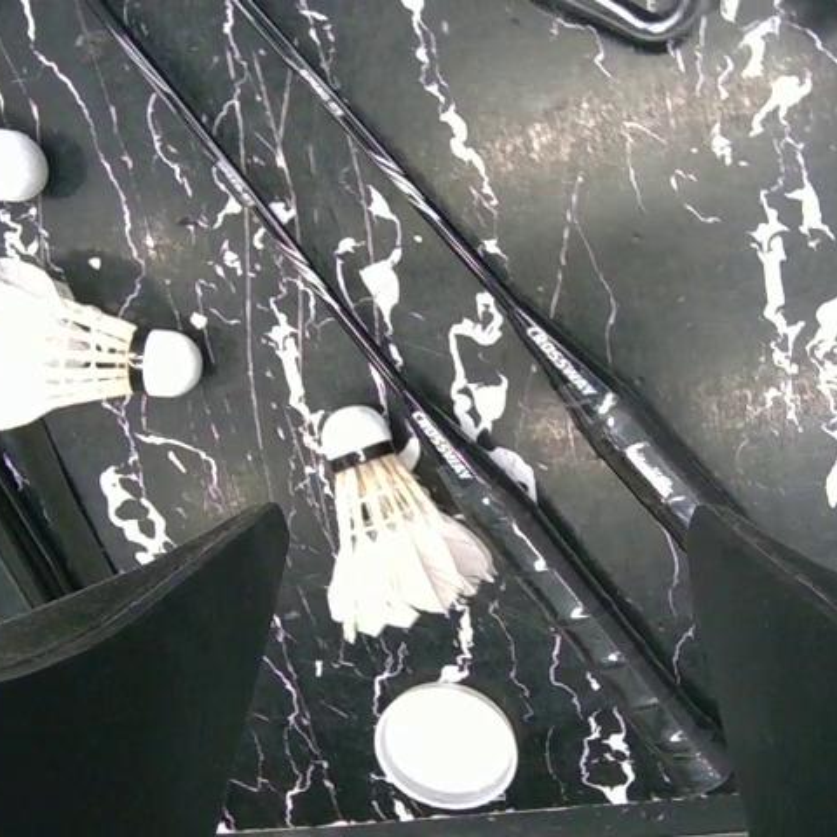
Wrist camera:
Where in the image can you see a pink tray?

No pink tray visible

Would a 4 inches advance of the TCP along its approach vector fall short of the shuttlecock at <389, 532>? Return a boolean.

False

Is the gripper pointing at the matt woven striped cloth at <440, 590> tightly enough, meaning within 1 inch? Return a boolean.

No matt woven striped cloth in this image

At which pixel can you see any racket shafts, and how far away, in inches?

<555, 358>, 11 inches

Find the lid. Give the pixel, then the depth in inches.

<445, 745>, 14 inches

